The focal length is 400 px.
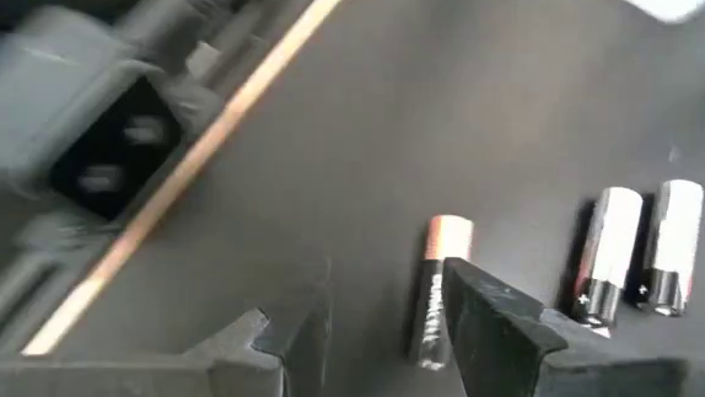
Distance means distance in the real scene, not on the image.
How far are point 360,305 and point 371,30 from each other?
118 millimetres

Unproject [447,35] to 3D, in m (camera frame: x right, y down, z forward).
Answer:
(0.043, -0.073, 0.181)

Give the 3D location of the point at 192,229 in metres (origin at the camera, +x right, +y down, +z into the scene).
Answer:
(-0.057, 0.011, 0.140)

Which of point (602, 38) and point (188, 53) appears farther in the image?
point (602, 38)

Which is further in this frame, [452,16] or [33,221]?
[452,16]

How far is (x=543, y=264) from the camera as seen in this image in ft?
0.496

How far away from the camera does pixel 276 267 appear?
0.140m

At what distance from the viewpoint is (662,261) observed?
147 millimetres

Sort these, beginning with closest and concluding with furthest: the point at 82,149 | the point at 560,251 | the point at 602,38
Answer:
the point at 82,149 < the point at 560,251 < the point at 602,38

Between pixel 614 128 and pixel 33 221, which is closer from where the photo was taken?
pixel 33 221

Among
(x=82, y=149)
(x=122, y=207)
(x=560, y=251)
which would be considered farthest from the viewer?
(x=560, y=251)

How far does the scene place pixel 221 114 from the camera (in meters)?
0.154

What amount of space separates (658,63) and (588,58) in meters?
0.036

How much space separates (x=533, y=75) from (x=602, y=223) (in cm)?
7.1

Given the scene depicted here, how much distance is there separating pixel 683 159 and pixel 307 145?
16.3 cm

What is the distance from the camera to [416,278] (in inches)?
5.68

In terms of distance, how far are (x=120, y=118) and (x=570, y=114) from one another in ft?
0.565

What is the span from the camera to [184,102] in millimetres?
140

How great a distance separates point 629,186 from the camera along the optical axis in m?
0.166

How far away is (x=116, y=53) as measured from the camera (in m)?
0.099

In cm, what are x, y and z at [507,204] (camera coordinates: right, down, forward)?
(6.1, 0.3, 15.7)

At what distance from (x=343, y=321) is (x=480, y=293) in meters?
0.068

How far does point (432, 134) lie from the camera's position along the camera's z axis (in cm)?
16.4
